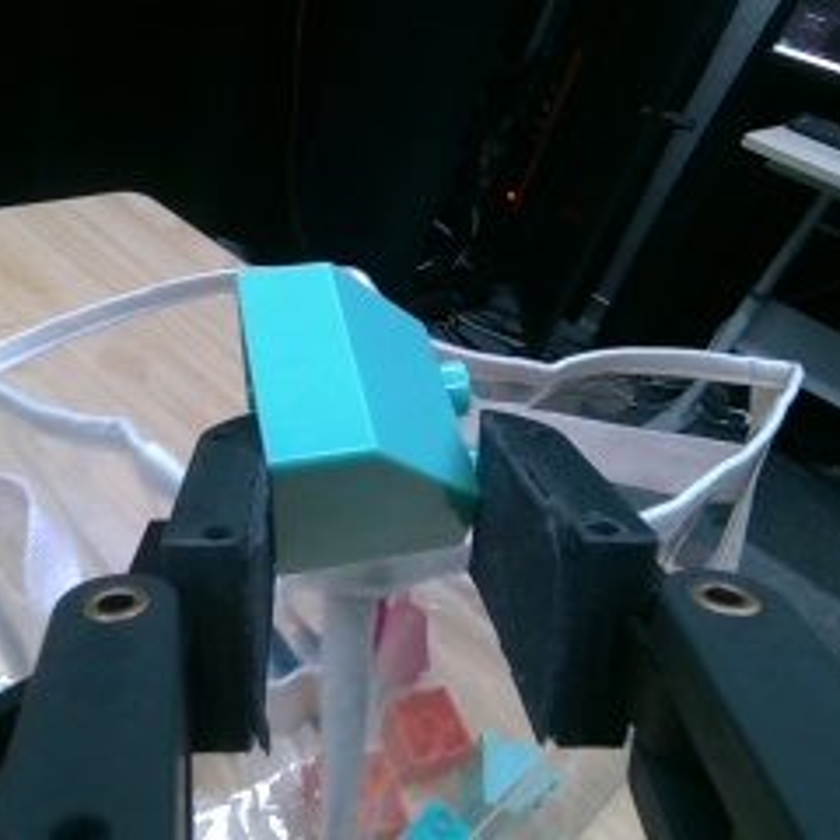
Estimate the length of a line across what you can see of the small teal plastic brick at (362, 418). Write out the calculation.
Real size: about 4.4 cm
Edge pixels: (341, 271), (382, 559)
Size in the image = sqrt((382 - 341)^2 + (559 - 271)^2) = 291 px
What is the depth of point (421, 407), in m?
0.107
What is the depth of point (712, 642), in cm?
6.2
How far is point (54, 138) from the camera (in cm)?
149.7
